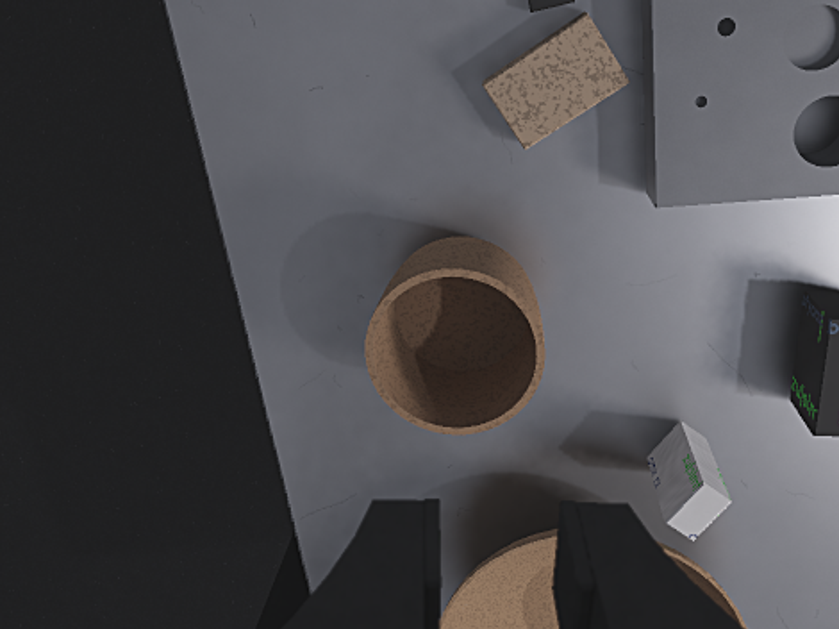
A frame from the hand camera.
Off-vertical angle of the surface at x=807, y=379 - 0 deg
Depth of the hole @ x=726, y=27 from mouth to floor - 0.8 cm
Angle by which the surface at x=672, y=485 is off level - 90 deg
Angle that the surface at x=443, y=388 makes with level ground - 87 deg
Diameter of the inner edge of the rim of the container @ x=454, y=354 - 7.9 cm
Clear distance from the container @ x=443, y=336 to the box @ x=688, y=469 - 9.4 cm
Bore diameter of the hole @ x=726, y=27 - 0.8 cm
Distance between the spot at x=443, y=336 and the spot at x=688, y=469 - 14.5 cm
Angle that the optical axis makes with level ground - 68 deg
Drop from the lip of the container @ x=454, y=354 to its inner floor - 6.1 cm
